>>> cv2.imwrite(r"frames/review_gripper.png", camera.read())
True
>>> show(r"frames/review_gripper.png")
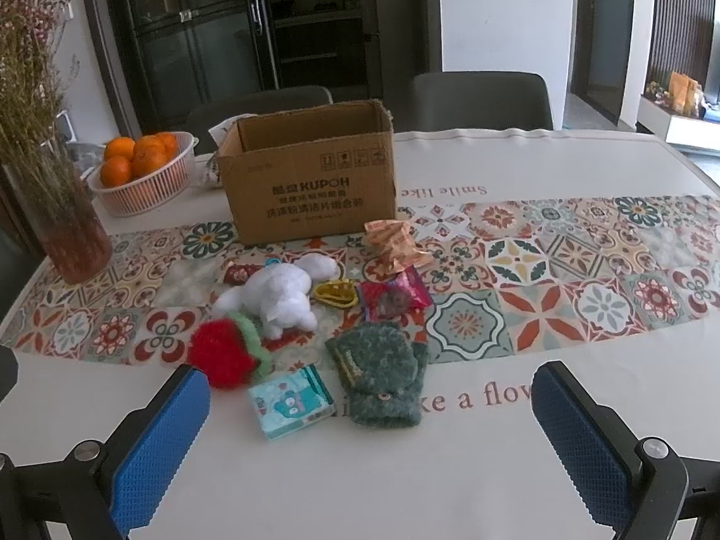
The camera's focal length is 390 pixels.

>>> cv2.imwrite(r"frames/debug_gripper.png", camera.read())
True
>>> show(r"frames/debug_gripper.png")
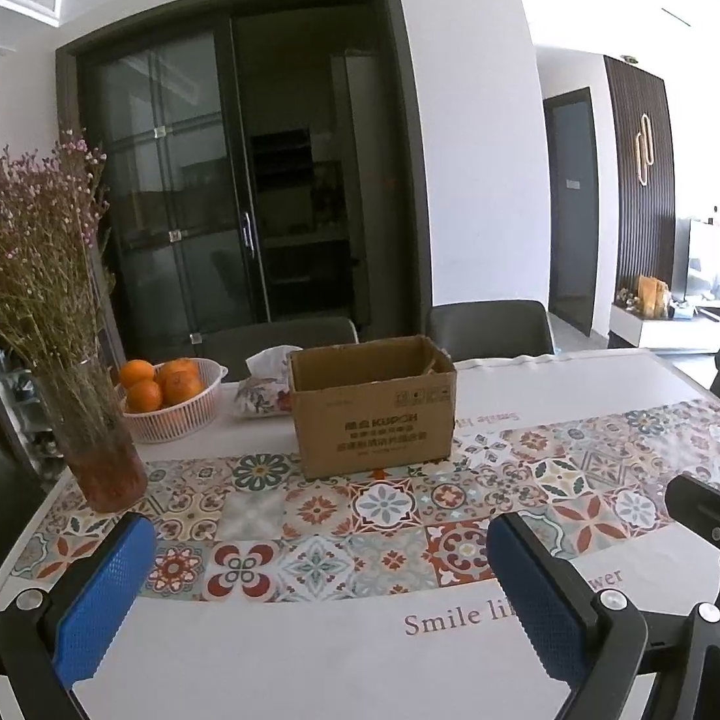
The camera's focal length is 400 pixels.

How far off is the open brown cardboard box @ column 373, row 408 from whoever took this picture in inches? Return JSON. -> {"estimate_in": 21.5}
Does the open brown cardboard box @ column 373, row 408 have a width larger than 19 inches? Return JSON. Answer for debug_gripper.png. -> {"estimate": false}
